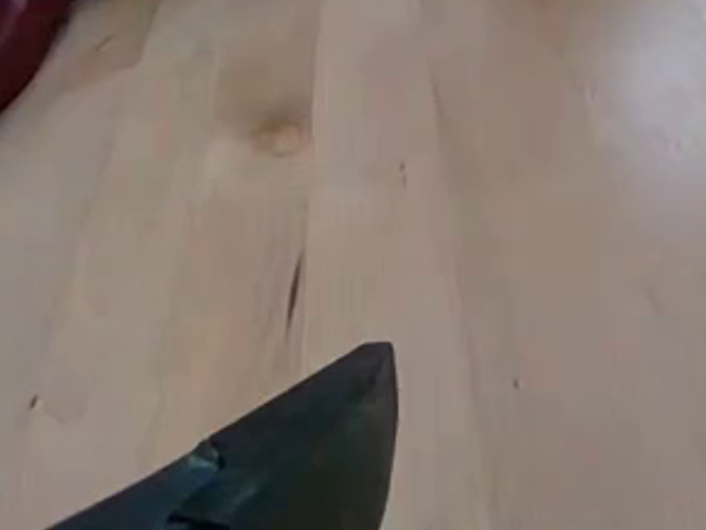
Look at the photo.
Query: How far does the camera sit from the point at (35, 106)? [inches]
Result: 16.2 inches
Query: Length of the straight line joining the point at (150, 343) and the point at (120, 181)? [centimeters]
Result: 9.5 centimeters
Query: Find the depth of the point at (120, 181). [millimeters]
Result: 330 millimeters
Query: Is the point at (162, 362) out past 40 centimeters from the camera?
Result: nope
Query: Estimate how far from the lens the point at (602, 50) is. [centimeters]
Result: 25.0 centimeters
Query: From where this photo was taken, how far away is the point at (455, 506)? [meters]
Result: 0.173 meters
